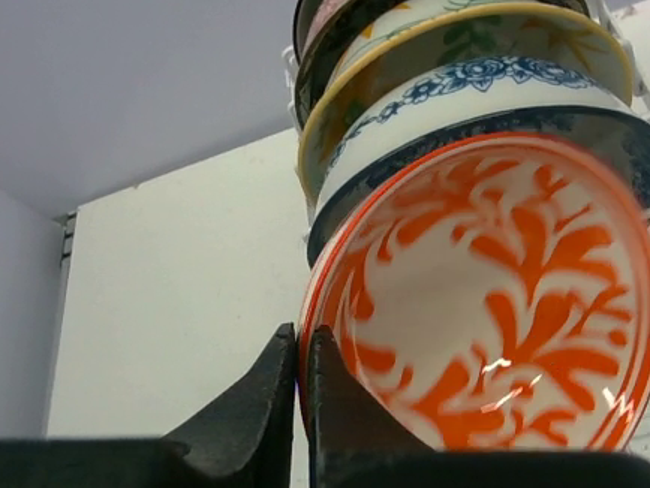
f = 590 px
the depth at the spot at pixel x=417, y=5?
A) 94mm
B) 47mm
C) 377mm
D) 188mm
D
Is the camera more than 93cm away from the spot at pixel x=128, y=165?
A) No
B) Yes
A
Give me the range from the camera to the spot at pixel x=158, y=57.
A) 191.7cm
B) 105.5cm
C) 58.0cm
C
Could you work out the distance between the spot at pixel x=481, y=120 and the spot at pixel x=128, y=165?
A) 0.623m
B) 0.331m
A
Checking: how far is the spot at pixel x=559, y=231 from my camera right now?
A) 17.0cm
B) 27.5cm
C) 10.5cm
A
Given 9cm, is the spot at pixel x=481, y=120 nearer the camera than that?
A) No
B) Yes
A
